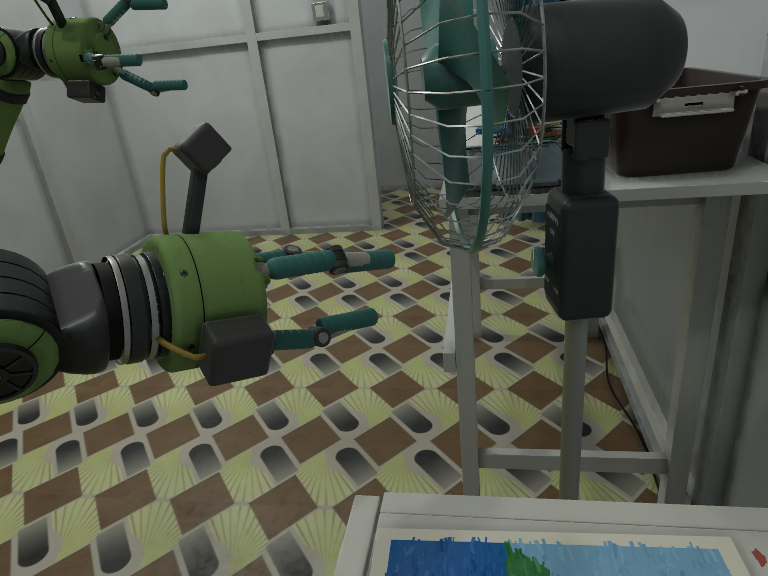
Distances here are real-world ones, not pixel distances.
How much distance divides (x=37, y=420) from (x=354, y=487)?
1199mm

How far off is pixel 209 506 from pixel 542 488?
866 mm

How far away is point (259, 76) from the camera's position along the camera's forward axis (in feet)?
10.464

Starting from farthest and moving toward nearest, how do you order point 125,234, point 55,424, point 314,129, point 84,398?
point 125,234, point 314,129, point 84,398, point 55,424

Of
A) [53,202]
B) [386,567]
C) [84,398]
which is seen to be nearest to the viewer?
[386,567]

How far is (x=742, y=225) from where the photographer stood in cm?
91.9

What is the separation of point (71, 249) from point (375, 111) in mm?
2245

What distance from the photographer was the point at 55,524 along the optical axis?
147.3cm

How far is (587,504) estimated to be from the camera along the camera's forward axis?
34.8cm

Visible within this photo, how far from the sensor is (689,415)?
1.078m

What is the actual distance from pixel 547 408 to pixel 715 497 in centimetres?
62.2

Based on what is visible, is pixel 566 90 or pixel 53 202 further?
pixel 53 202

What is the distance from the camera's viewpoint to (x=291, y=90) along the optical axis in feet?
10.598

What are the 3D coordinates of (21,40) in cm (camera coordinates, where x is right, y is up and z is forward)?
(-47.0, 32.1, 72.6)

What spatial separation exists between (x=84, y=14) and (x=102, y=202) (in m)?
1.069

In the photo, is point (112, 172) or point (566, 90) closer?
point (566, 90)

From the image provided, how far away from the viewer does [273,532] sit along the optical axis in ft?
4.512

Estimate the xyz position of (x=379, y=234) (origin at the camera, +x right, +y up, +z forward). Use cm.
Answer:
(-2.7, 32.4, 339.1)

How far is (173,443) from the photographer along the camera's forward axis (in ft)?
5.693

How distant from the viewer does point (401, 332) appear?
7.349 ft

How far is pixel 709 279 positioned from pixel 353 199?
2647mm

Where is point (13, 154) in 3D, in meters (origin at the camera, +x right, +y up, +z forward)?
(-1.789, 0.645, 2.705)

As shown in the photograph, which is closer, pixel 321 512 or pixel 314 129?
pixel 321 512
